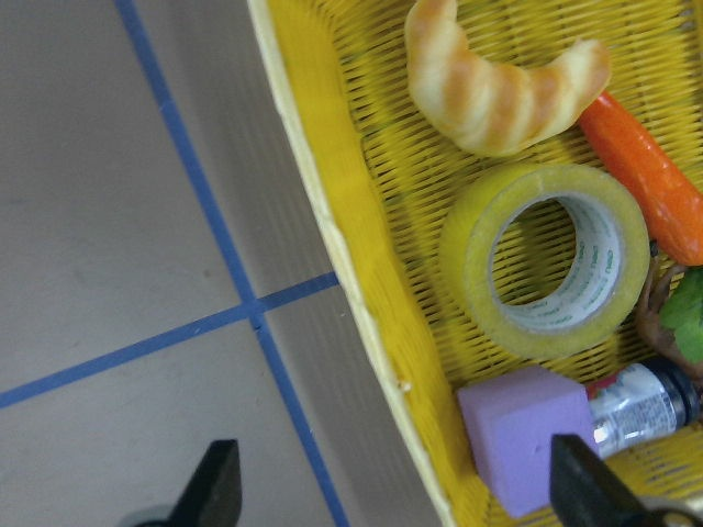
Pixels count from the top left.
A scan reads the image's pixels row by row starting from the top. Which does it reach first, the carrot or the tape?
the carrot
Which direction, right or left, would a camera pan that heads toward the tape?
right
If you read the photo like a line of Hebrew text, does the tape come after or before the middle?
before
